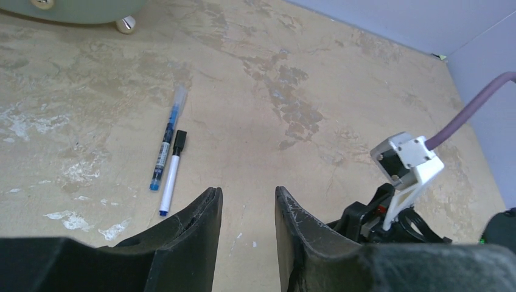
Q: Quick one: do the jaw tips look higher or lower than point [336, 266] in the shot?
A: higher
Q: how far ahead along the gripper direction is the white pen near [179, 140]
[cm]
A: about 14.1 cm
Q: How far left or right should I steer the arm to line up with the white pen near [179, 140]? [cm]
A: left 9.3 cm
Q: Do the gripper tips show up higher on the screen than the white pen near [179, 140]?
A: no
